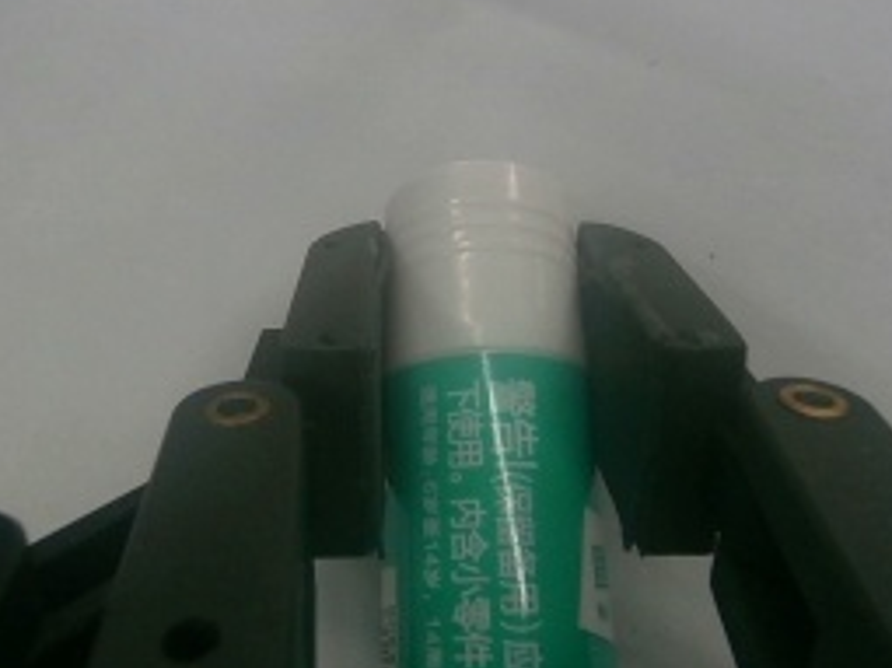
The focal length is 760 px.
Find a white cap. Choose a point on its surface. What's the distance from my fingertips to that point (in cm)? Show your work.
Where the fingertips would meet: at (485, 337), depth: about 11.2 cm
White cap: at (480, 225), depth: about 9.5 cm
Forward = object depth - fingertip depth = 9.5 - 11.2 = -1.7 cm
Right of the fingertips: about -0.2 cm
Down from the fingertips: about -1.5 cm
Distance = sqrt(forward^2 + right^2 + down^2) = sqrt((-1.7)^2 + (-0.2)^2 + (-1.5)^2) = 2.3 cm
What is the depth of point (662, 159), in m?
0.127
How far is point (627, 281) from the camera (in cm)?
8.4
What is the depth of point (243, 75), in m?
0.138
